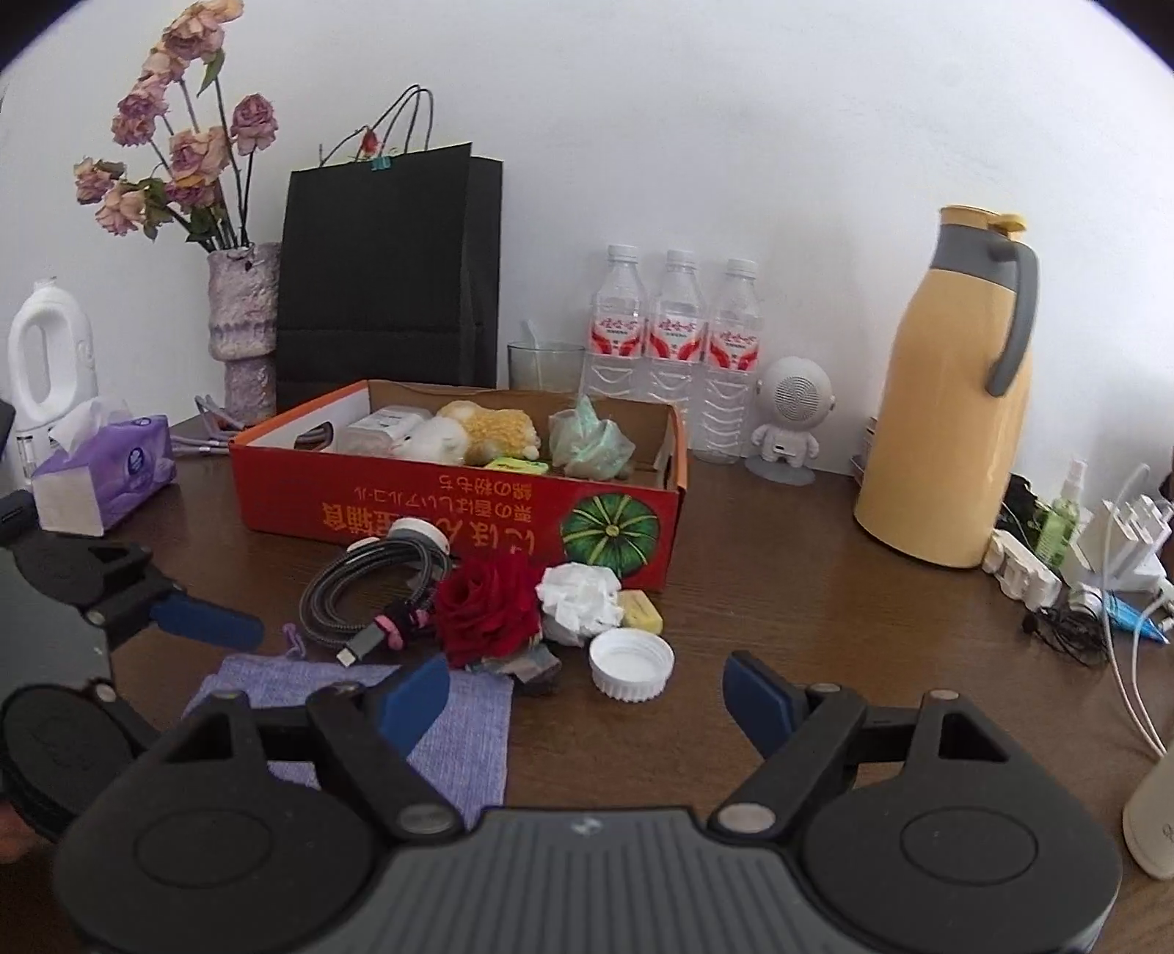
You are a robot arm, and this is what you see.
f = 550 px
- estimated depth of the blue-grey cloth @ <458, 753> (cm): 20.5
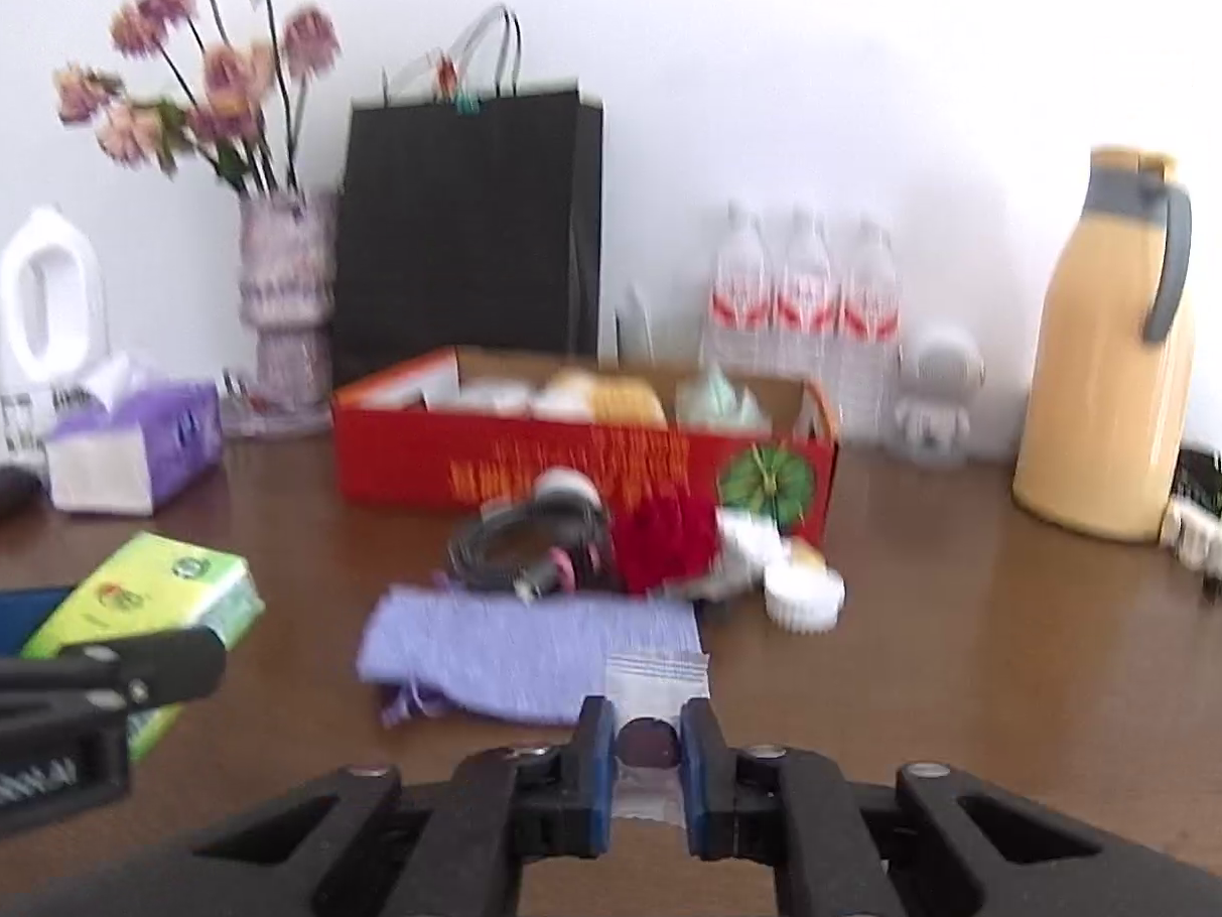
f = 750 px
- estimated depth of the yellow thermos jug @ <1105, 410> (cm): 49.0
